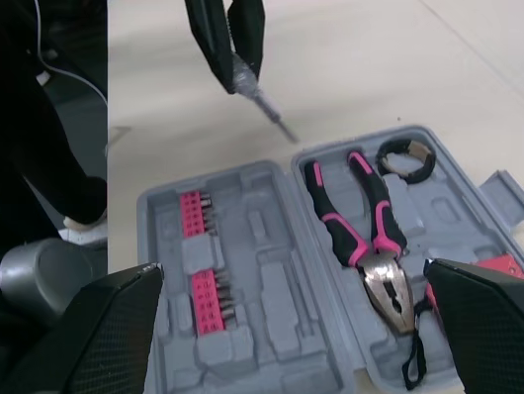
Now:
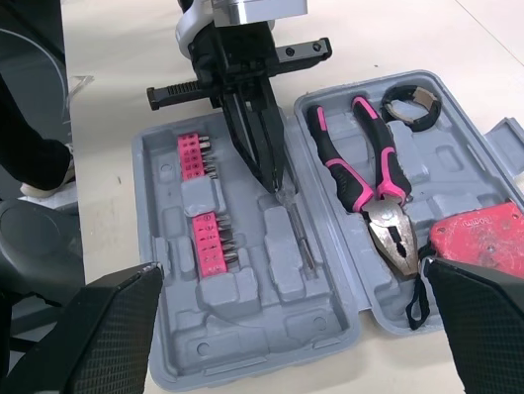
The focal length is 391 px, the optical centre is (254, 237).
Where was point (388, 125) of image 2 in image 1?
[383, 178]
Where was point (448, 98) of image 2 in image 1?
[442, 151]
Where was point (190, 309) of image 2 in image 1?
[187, 367]
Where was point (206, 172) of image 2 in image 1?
[205, 229]
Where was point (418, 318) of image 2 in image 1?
[415, 378]
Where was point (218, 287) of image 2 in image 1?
[214, 345]
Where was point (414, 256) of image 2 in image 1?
[410, 312]
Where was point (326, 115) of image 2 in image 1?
[323, 170]
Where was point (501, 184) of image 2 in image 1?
[498, 236]
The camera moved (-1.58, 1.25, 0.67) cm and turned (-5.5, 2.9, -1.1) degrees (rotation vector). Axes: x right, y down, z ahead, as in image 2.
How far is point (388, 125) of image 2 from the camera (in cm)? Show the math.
In image 1: (383, 178)
Lens distortion: small
Without the rotation = (383, 178) rotated by (5.5, -2.9, 1.1) degrees = (365, 142)
Parallax in x = 365 - 388 = -23 px
Pixels from centre = 365 - 254 = 111 px
Depth = (focal length * move right - pixels from centre * move ahead) / parallax = (391 * (-1.58) - 111 * 0.67) / (-23) = (-617.78 - 74.37) / (-23) = -692.15 / (-23) = 30.1 cm
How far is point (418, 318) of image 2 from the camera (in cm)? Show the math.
In image 1: (415, 378)
Lens distortion: small
Without the rotation = (415, 378) rotated by (5.5, -2.9, 1.1) degrees = (386, 337)
Parallax in x = 386 - 418 = -32 px
Pixels from centre = 386 - 254 = 132 px
Depth = (focal length * move right - pixels from centre * move ahead) / parallax = (391 * (-1.58) - 132 * 0.67) / (-32) = (-617.78 - 88.44) / (-32) = -706.22 / (-32) = 22.1 cm
